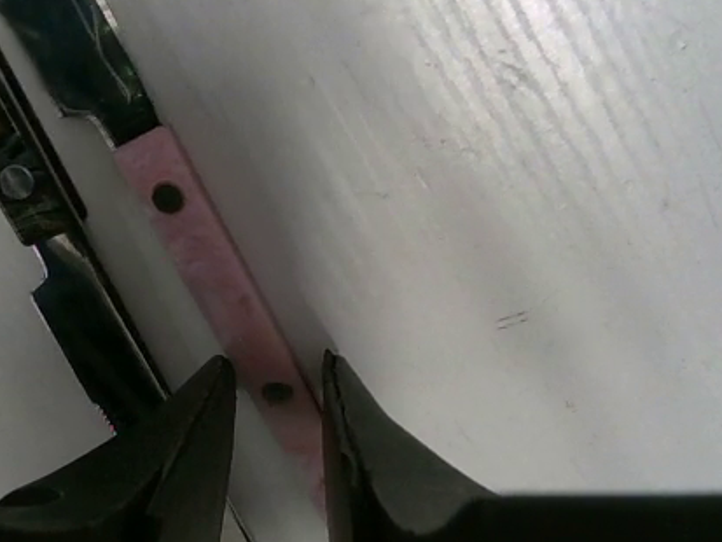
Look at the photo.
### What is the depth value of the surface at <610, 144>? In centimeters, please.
13.2 cm.

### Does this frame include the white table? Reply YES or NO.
YES.

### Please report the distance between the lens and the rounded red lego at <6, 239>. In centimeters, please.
No rounded red lego in view.

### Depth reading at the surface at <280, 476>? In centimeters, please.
15.5 cm.

